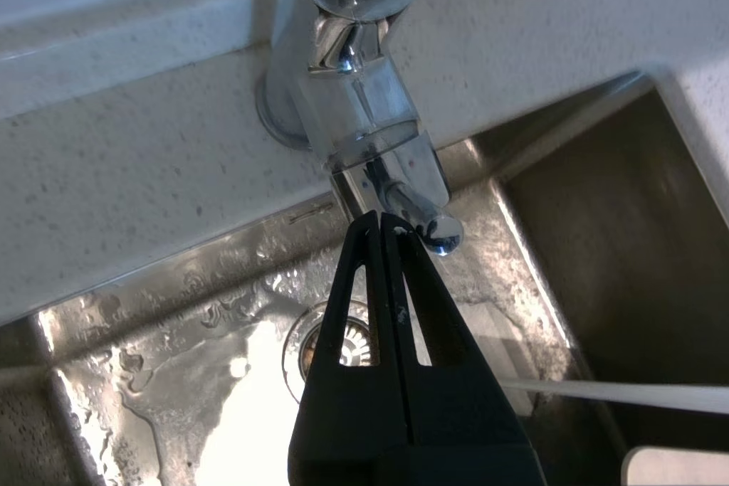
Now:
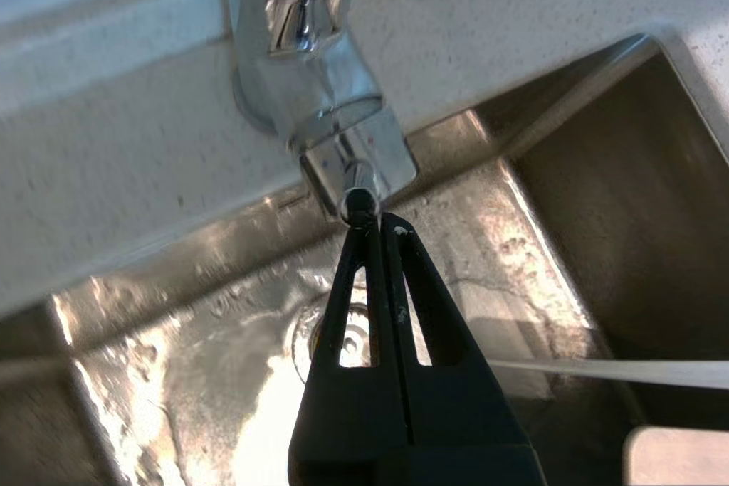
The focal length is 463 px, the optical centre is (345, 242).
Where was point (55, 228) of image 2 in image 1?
[67, 232]
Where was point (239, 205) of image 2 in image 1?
[257, 217]
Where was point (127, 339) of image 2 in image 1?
[113, 347]
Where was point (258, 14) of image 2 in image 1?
[305, 32]
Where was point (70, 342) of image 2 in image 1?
[52, 350]
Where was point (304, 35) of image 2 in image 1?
[347, 55]
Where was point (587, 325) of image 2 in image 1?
[569, 345]
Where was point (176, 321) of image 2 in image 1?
[165, 329]
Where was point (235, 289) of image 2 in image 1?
[227, 299]
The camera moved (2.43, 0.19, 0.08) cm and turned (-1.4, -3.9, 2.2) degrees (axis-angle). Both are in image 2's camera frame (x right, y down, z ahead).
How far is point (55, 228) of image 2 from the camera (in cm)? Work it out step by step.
Same point in image 1: (67, 232)
Lens distortion: small
Corrected for the turn = (67, 232) rotated by (1.4, 3.9, -2.2) degrees = (108, 231)
Disparity in x = 108 − 55 = 53 px
Pixels from centre = 108 − 345 = -237 px
Depth = (focal length × move right − pixels from centre × move ahead) ÷ disparity = (463 × 2.43 − (-237) × 0.08) ÷ 53 = (1125.09 − (-18.96)) ÷ 53 = 1144.05 ÷ 53 = 21.6 cm
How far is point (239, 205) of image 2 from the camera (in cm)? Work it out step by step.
Same point in image 1: (257, 217)
Lens distortion: small
Corrected for the turn = (257, 217) rotated by (1.4, 3.9, -2.2) degrees = (288, 209)
Disparity in x = 288 − 239 = 49 px
Pixels from centre = 288 − 345 = -57 px
Depth = (focal length × move right − pixels from centre × move ahead) ÷ disparity = (463 × 2.43 − (-57) × 0.08) ÷ 49 = (1125.09 − (-4.56)) ÷ 49 = 1129.65 ÷ 49 = 23.1 cm
